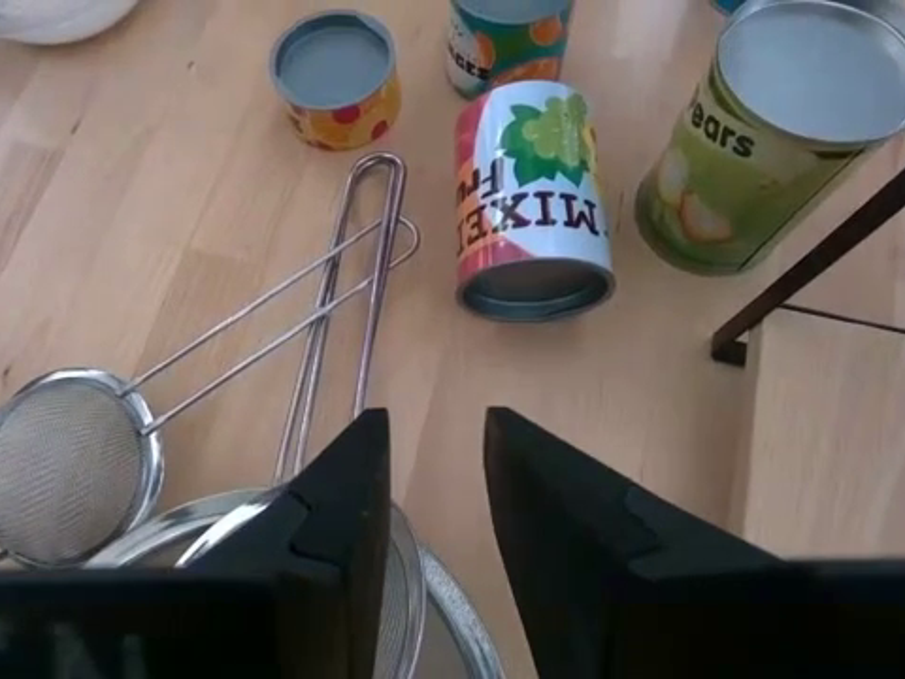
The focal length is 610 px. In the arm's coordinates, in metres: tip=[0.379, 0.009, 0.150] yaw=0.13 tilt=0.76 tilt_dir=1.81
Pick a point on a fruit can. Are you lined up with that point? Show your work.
Fruit can: at (794, 106)
Spot straight below the gripper: (448, 529)
Error right in the image ≈ 0.118 m
Error up in the image ≈ 0.123 m
Image right, in the arm's axes = (cos(yaw), sin(yaw)) = (cos(0.13), sin(0.13)) = (0.992, 0.130)
Image up, in the arm's axes = (-sin(yaw), cos(yaw)) = (-0.130, 0.992)
Move = error right × image right + error up × image up = 0.118 × (0.992, 0.130) + 0.123 × (-0.130, 0.992) = (0.101, 0.137) m
New position = tip + move = (0.379, 0.009) + (0.101, 0.137) = (0.480, 0.146) m
Distance to move = √(0.101² + 0.137²) = 0.170 m
Lined up (within 0.02 m)? 0.170 ≥ 0.02, so no
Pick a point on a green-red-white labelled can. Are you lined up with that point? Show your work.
Green-red-white labelled can: at (534, 261)
Spot straight below the gripper: (448, 529)
Error right in the image ≈ 0.035 m
Error up in the image ≈ 0.091 m
Image right, in the arm's axes = (cos(yaw), sin(yaw)) = (cos(0.13), sin(0.13)) = (0.992, 0.130)
Image up, in the arm's axes = (-sin(yaw), cos(yaw)) = (-0.130, 0.992)
Move = error right × image right + error up × image up = 0.035 × (0.992, 0.130) + 0.091 × (-0.130, 0.992) = (0.023, 0.095) m
New position = tip + move = (0.379, 0.009) + (0.023, 0.095) = (0.402, 0.104) m
Distance to move = √(0.023² + 0.095²) = 0.098 m
Lined up (within 0.02 m)? 0.098 ≥ 0.02, so no
